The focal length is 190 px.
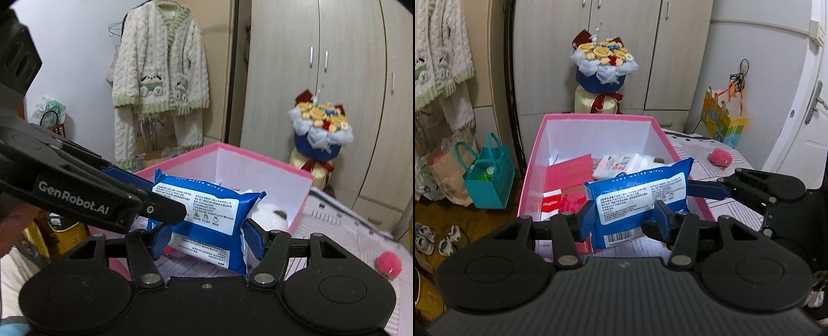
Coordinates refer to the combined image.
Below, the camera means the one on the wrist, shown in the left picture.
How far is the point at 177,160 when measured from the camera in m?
0.314

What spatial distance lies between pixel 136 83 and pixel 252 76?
1.866 ft

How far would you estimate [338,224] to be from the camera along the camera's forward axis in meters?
0.349

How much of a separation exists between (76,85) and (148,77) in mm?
697

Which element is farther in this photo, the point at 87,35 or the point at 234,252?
the point at 87,35

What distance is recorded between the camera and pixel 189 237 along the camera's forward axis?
16.3 cm

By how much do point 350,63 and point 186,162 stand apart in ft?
2.901

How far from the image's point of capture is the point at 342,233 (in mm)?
320

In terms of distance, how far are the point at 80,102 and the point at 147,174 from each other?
1293mm

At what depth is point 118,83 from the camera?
746 millimetres

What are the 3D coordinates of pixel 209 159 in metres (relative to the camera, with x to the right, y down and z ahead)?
(0.004, -0.041, 0.383)

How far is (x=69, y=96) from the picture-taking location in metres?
1.004

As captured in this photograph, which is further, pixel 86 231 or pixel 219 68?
pixel 219 68

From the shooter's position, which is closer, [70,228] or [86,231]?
[70,228]

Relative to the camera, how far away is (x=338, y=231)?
12.85 inches

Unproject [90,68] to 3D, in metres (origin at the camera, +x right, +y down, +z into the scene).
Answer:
(-0.845, -0.802, 1.029)

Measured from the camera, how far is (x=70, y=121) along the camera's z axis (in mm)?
1088

